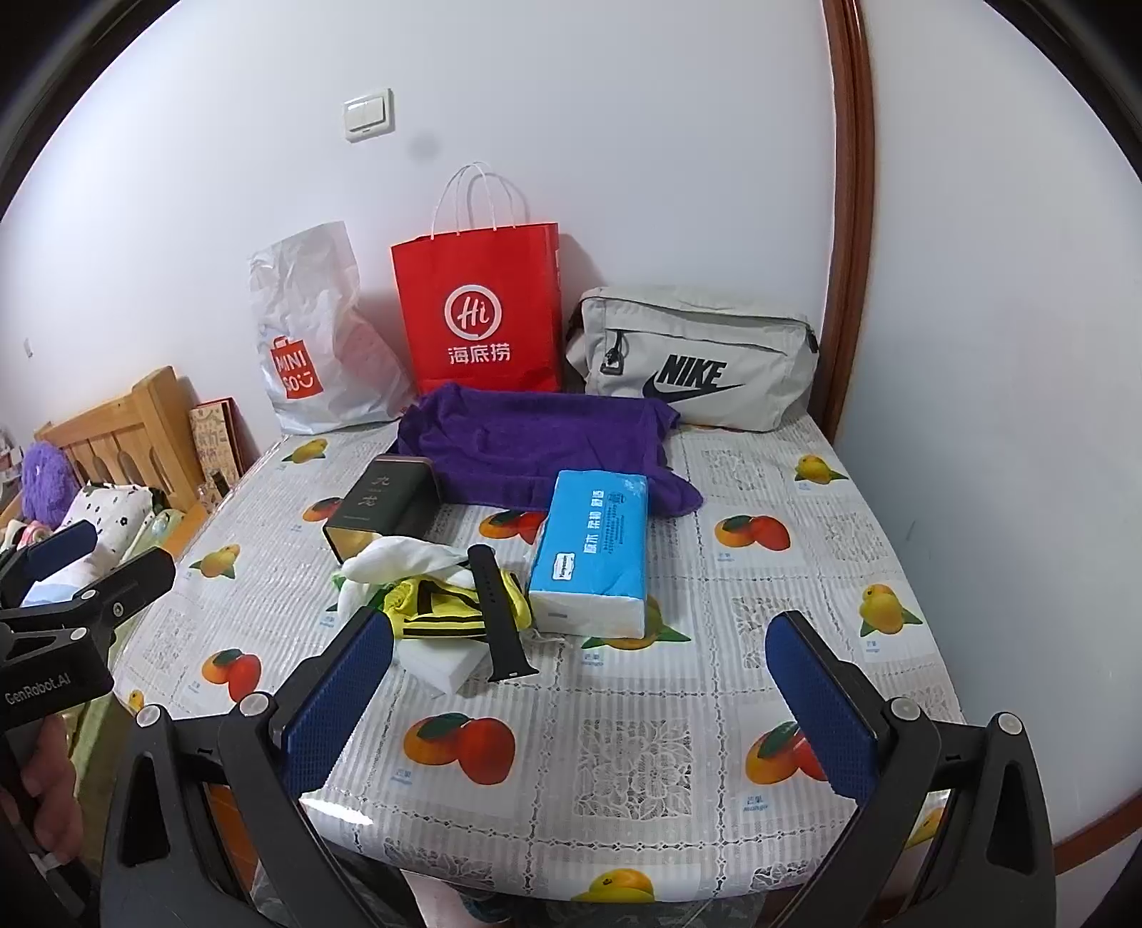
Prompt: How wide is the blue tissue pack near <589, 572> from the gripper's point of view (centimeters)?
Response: 8.6 cm

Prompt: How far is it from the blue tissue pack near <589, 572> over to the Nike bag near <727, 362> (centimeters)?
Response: 38.8 cm

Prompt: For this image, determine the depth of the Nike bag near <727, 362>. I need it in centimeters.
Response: 56.8 cm

